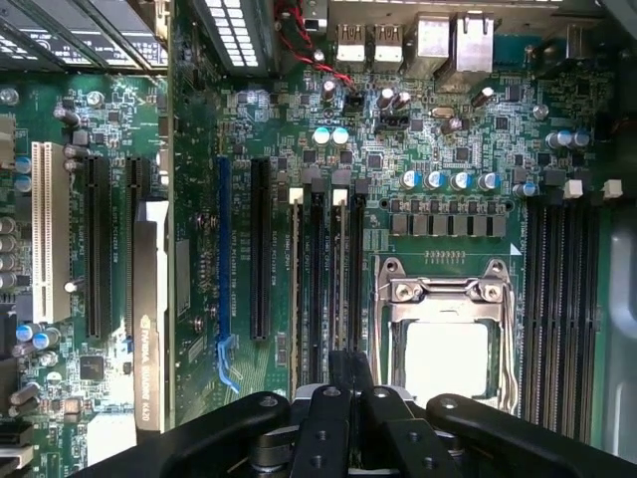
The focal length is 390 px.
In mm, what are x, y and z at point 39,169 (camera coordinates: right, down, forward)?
(-130, -34, 181)

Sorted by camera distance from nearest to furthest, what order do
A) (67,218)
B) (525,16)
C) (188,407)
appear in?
1. (188,407)
2. (525,16)
3. (67,218)

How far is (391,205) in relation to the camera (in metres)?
0.20

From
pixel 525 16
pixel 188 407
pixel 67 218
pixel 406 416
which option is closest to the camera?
pixel 406 416

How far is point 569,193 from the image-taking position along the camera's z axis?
0.617 feet

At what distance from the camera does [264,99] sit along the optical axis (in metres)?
0.20

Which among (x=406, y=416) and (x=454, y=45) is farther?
(x=454, y=45)

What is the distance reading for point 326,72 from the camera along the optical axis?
0.20 m

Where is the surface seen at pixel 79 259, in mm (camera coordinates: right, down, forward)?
(-121, 8, 198)

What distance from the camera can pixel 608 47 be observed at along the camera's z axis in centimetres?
19.6

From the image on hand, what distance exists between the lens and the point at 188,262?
0.14 metres

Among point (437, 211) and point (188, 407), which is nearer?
point (188, 407)

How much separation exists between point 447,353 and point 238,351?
10.7 centimetres

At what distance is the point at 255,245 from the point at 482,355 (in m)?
0.13

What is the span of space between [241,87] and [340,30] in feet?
0.18

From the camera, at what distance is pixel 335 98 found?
0.20 metres

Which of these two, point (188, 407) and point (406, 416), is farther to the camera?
point (188, 407)

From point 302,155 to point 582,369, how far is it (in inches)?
7.40

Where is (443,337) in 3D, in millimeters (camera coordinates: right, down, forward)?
(64, 48, 199)

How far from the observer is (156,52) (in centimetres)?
19.8

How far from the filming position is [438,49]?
0.17 meters

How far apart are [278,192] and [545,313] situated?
15.5cm

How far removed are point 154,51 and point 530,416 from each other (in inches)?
10.79
